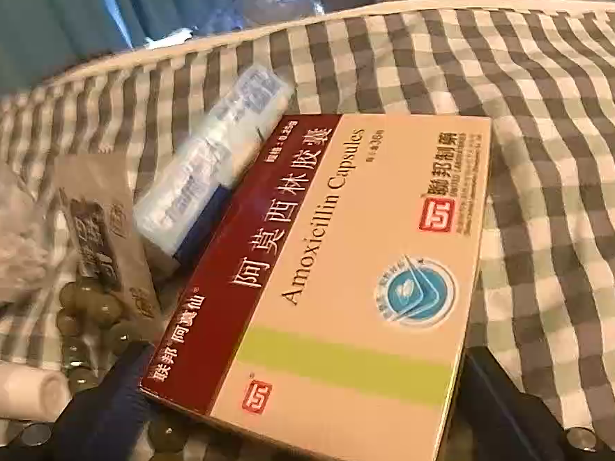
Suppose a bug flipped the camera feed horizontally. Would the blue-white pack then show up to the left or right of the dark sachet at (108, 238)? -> left
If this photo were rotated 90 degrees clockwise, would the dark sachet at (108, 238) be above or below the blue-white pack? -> above
